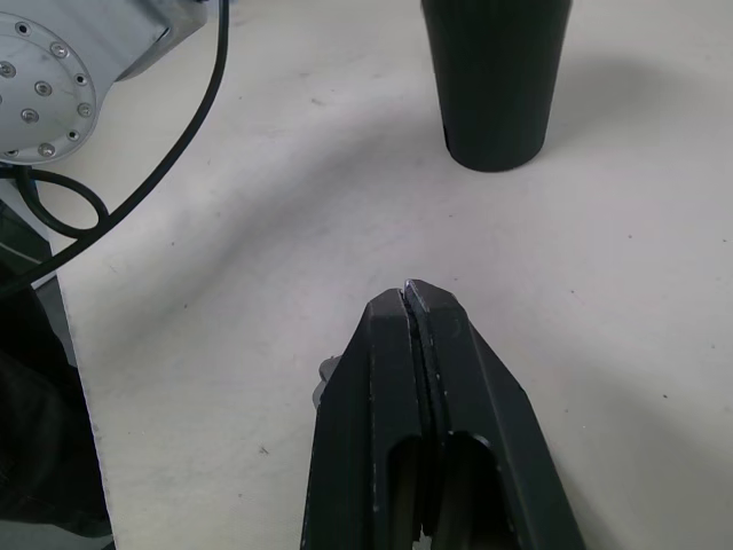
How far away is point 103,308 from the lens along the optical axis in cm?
28.1

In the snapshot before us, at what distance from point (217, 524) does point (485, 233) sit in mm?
179

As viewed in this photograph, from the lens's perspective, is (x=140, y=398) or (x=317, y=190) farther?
(x=317, y=190)

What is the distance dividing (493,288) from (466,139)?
0.092 meters

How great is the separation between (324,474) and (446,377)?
0.021 m

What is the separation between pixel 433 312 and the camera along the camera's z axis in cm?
7.7

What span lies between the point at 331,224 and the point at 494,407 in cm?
21.7

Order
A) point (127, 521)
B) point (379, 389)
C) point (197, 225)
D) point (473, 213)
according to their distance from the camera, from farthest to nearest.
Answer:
point (197, 225) → point (473, 213) → point (127, 521) → point (379, 389)

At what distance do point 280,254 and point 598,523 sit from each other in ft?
0.638

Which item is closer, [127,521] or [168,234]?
[127,521]

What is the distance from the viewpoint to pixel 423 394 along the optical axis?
6.7 cm

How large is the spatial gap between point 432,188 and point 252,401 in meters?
0.153

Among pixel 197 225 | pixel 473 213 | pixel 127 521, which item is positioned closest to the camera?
pixel 127 521

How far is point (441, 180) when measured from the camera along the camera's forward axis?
0.270 m

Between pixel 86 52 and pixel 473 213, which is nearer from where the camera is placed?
pixel 86 52

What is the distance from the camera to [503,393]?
6.5cm

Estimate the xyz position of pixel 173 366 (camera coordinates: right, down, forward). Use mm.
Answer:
(-96, 47, 238)

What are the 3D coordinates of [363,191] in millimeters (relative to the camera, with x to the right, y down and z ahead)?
(3, -52, 282)

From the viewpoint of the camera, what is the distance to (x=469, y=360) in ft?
0.222

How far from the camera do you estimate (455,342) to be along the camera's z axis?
0.233ft

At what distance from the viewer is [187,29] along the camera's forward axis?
0.221m

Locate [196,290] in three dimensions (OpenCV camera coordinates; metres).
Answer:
(-0.095, 0.008, 0.268)

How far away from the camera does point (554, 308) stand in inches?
7.62
